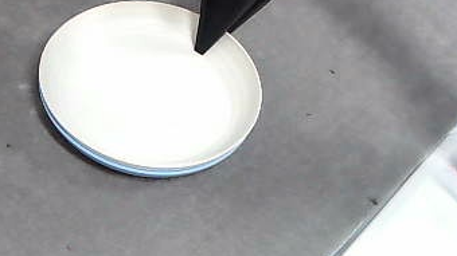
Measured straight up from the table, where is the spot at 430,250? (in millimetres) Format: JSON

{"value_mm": 0}

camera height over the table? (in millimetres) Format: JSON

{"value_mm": 431}

